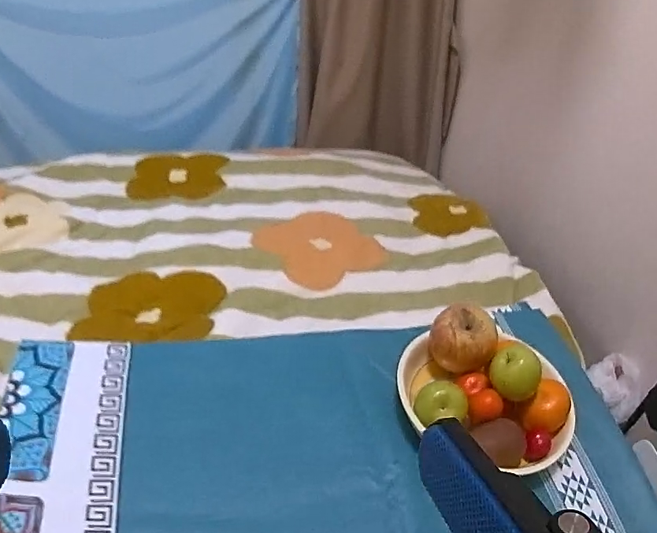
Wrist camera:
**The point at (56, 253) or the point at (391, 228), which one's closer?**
The point at (56, 253).

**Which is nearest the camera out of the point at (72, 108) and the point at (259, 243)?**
The point at (259, 243).

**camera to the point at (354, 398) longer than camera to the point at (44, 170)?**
No.

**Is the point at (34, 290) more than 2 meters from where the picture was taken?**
No.

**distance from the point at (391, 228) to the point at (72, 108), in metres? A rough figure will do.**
Approximately 1.11 meters.

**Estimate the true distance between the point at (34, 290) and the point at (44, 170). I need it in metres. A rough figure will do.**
Approximately 0.52 meters.

